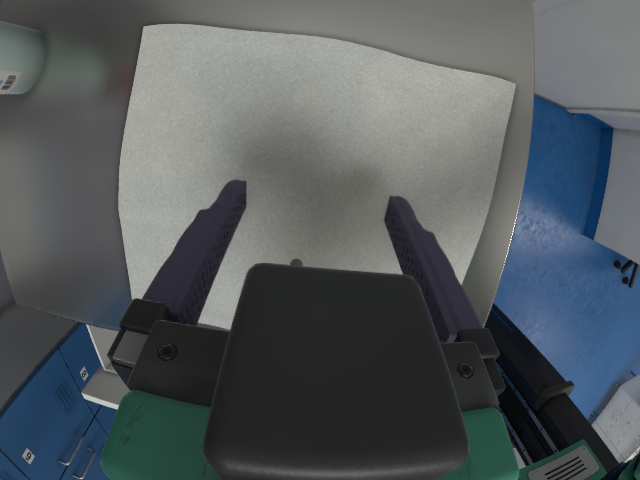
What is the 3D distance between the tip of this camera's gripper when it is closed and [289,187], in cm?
6.2

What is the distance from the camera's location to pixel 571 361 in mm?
1650

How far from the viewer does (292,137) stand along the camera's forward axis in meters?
0.210

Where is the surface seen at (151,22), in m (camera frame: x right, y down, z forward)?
(-0.140, -0.181, 0.171)

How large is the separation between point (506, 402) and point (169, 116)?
777mm

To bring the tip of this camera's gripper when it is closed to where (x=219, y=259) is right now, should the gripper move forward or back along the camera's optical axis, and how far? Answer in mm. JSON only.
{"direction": "back", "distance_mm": 47}

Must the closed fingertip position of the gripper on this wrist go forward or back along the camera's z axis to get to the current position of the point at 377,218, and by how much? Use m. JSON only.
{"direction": "forward", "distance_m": 0.067}

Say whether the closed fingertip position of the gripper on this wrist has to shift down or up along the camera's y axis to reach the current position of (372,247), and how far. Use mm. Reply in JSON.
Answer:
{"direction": "down", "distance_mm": 29}

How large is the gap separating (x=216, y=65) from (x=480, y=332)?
9.12 inches

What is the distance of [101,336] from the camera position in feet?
1.424

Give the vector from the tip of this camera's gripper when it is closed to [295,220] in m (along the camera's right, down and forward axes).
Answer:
(-0.018, 0.007, 0.064)

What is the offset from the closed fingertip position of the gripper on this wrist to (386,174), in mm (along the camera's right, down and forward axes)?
(53, -28, 55)

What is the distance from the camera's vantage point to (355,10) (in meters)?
0.180

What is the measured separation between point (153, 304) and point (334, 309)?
59 mm

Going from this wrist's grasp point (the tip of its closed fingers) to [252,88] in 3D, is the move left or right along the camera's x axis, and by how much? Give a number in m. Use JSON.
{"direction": "left", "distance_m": 0.048}

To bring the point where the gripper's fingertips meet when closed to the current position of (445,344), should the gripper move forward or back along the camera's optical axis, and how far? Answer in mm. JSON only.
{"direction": "back", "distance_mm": 102}

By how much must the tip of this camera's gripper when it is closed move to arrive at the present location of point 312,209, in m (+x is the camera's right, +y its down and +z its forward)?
(-0.004, -0.001, 0.062)

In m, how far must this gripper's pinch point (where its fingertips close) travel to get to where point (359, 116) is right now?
0.085

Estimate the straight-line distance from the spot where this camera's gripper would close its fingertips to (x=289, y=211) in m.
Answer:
0.065

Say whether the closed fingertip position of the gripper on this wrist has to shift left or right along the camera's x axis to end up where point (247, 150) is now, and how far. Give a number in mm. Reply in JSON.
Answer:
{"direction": "left", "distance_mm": 53}
